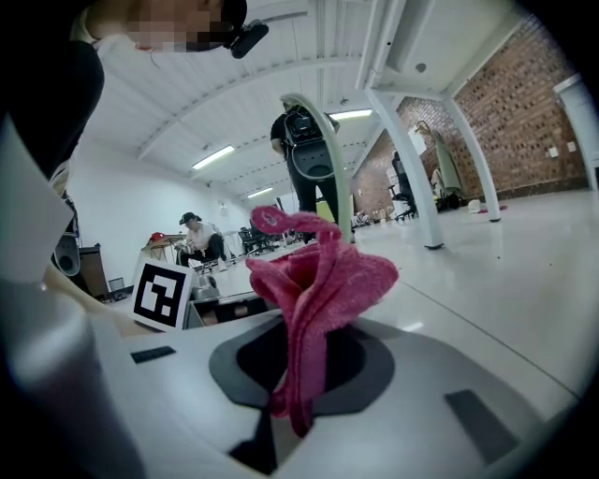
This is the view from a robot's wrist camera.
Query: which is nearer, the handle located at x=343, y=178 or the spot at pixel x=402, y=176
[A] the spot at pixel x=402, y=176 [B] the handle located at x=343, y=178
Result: B
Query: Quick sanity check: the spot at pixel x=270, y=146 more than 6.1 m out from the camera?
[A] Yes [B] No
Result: B
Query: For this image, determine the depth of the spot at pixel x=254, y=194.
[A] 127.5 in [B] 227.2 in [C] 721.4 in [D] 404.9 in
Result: B
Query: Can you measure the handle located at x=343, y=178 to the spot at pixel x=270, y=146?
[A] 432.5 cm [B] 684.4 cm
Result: A
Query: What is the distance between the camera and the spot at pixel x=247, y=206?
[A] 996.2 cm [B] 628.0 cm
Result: B
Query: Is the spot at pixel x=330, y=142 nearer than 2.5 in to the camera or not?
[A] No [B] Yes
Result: A
